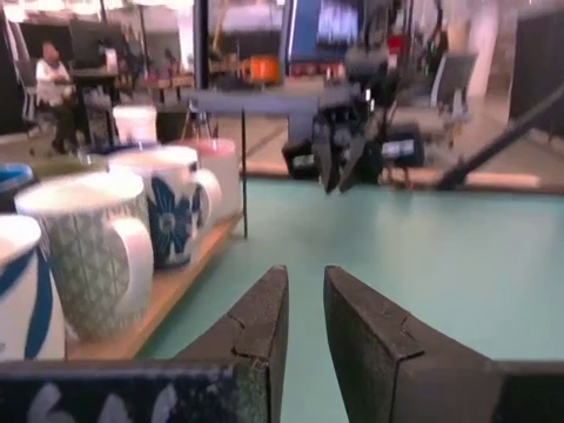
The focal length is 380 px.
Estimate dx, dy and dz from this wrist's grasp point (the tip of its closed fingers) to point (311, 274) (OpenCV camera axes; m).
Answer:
(0.027, 0.053, 0.336)

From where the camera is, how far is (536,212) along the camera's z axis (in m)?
0.625

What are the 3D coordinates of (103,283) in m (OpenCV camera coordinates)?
(-0.122, 0.049, 0.255)

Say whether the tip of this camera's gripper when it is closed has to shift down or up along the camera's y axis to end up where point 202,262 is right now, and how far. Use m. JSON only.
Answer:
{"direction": "down", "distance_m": 0.033}

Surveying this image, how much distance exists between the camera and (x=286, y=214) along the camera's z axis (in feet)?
2.014

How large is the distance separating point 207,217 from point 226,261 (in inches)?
5.26

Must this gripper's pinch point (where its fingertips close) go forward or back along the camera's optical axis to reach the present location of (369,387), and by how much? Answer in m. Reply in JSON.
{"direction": "back", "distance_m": 0.039}

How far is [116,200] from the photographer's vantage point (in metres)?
0.253

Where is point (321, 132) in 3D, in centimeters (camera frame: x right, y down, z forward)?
(5.2, -10.6, 51.2)

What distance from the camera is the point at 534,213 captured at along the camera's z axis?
620 mm

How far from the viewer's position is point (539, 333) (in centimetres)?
35.2

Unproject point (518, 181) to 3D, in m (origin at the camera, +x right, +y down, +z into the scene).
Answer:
(0.452, -0.057, 0.736)

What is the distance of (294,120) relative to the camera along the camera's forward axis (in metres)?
1.147

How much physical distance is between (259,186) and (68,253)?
521mm

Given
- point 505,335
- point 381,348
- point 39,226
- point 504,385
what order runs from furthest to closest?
point 505,335, point 39,226, point 381,348, point 504,385

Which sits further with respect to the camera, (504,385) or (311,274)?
(311,274)

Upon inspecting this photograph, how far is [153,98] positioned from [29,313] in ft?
16.839

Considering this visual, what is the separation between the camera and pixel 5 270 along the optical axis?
0.171 m

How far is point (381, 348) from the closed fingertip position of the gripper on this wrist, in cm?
4.6

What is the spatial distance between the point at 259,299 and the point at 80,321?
9.39 inches

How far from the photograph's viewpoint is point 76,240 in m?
0.238

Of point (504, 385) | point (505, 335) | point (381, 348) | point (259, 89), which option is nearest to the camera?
point (504, 385)

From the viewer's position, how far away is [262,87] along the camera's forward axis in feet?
4.063

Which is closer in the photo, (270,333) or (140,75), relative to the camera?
(270,333)

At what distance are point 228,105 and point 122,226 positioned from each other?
3.280ft

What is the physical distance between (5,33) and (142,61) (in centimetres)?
153.0

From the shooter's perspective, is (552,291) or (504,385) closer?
(504,385)
